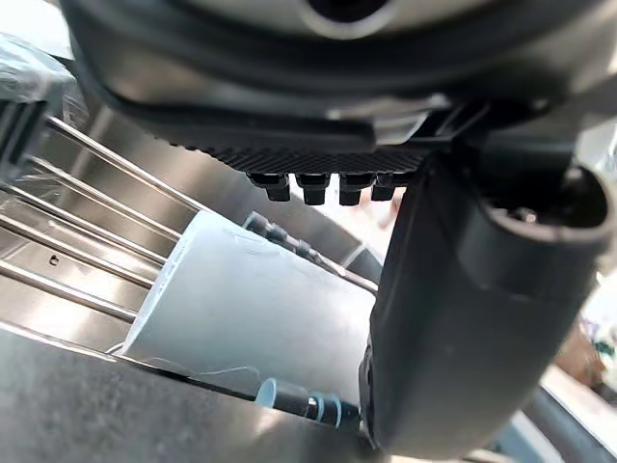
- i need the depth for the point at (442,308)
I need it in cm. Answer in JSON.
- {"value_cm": 5.3}
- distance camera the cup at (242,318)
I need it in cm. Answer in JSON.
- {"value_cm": 11.3}
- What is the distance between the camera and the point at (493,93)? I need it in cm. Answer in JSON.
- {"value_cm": 4.4}
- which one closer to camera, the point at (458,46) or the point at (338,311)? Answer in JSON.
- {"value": "point at (458,46)"}
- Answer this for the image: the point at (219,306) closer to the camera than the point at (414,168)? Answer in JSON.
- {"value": false}
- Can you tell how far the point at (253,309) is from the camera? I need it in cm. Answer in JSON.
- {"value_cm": 11.5}
